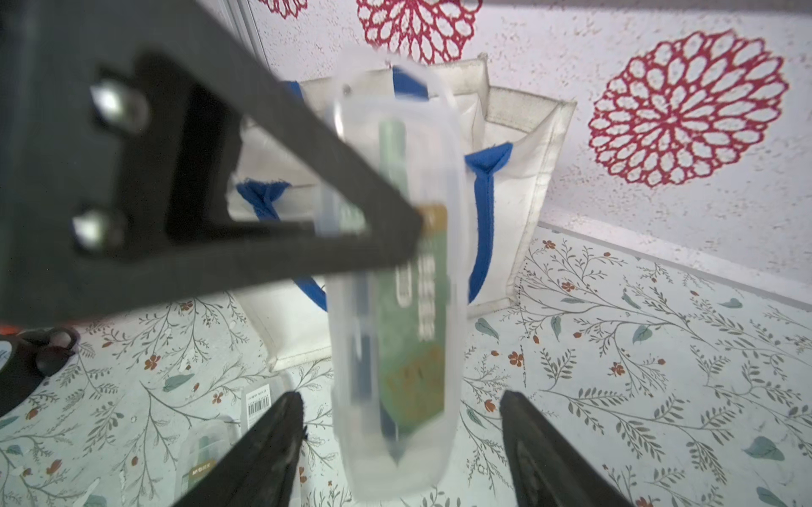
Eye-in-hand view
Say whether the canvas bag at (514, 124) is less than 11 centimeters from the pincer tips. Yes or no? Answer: No.
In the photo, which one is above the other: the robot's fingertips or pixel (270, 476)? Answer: The robot's fingertips.
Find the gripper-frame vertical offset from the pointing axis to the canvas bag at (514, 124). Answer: Up 6.6 centimeters.
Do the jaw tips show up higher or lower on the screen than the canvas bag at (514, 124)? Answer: Lower.
